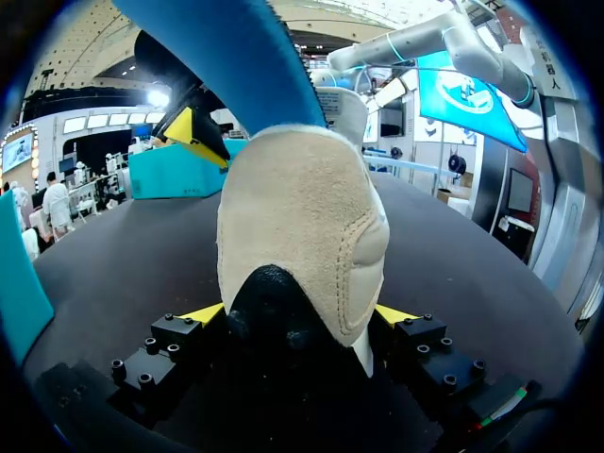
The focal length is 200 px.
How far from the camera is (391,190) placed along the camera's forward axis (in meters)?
0.56

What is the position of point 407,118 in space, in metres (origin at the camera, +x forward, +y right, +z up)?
(4.144, 2.865, 3.017)

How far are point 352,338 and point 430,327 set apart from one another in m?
0.03

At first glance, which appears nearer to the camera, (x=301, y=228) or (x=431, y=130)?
(x=301, y=228)

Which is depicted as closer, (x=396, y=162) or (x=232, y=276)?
(x=232, y=276)

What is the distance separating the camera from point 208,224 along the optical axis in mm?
293

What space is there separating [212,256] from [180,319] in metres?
0.14

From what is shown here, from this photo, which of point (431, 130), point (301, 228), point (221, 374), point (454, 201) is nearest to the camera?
point (301, 228)

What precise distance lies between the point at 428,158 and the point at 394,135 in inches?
64.02

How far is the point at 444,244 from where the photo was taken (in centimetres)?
24.3

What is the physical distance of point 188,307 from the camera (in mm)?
136

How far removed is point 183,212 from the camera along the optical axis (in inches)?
13.35

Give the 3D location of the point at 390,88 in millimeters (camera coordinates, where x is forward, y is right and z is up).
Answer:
(4089, 2522, 3999)

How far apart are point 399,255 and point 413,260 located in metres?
0.02

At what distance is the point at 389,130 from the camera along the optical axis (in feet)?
15.45

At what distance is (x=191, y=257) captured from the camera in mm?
204

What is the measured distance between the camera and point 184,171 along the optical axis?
41.0 centimetres

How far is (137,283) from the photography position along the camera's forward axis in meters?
0.15

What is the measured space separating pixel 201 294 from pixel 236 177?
0.436 ft

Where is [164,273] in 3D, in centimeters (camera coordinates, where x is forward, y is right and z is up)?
(17.2, -14.2, -4.4)

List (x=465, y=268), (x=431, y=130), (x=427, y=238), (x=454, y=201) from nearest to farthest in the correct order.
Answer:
(x=465, y=268)
(x=427, y=238)
(x=454, y=201)
(x=431, y=130)

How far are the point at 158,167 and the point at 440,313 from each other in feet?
2.02

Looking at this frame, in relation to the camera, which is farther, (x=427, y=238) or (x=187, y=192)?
(x=187, y=192)
